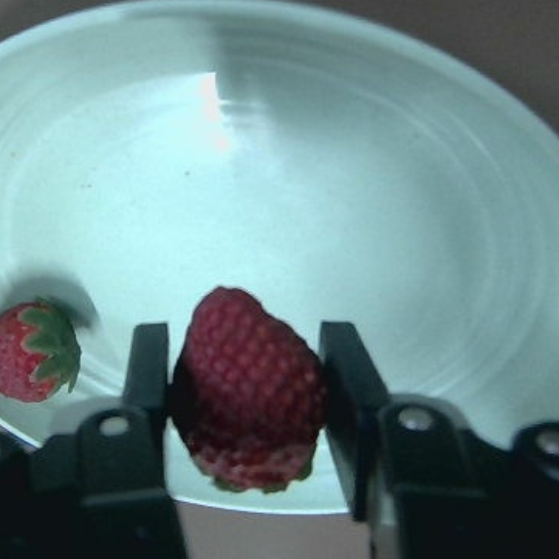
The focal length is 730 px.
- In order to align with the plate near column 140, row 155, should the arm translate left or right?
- left
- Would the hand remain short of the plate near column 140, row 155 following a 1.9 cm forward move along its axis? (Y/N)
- Y
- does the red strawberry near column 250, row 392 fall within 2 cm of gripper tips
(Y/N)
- N
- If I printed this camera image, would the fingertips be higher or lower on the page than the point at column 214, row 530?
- higher
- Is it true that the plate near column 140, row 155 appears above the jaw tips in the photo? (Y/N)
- Y
